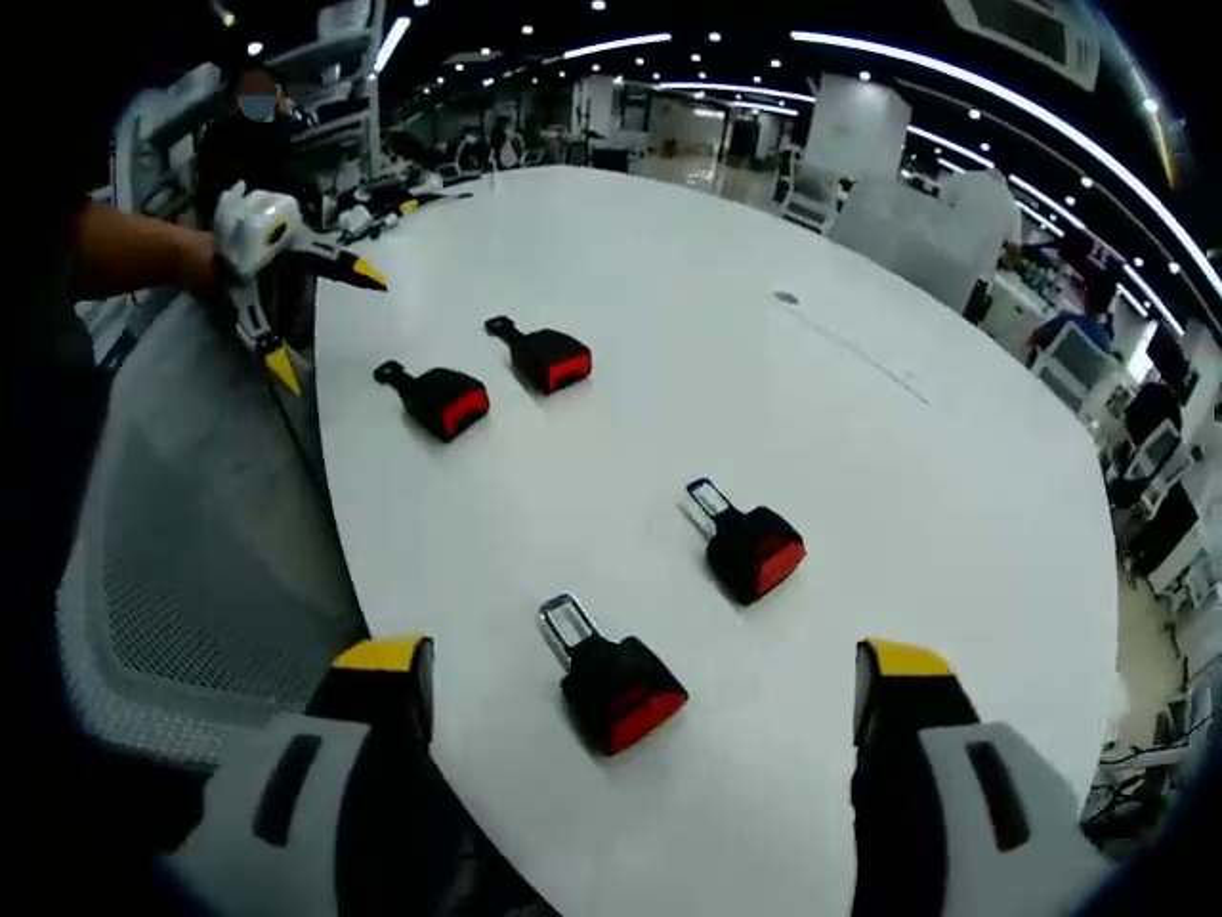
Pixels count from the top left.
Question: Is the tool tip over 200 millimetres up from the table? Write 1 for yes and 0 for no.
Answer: 0

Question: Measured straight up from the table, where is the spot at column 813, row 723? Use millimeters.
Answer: It's 0 millimetres up.

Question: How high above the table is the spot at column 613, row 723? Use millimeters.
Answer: Its height is 29 millimetres.

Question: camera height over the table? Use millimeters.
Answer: It's 217 millimetres up.

